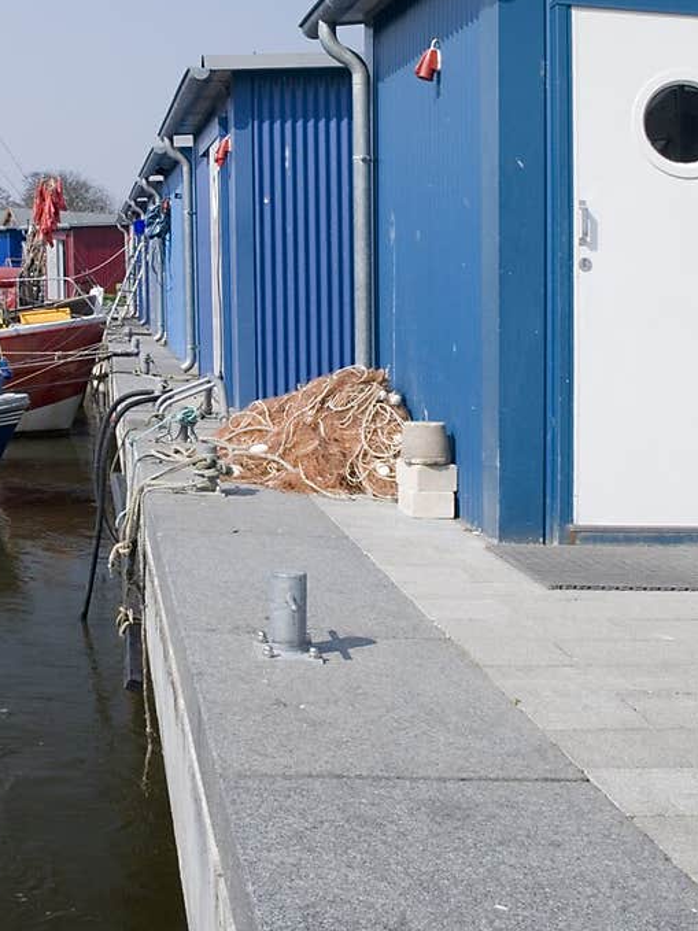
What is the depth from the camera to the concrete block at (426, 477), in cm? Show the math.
Opposite edges: (396, 473), (457, 480)
True span across the view ≈ 33.2 cm
Apparent span = sqrt((457 - 396)^2 + (480 - 473)^2) = 61 px
Focal length ≈ 1430 px
Distance from the camera = focal length * true span / apparent span = 1430 * 33.2 / 61 = 778.3 cm
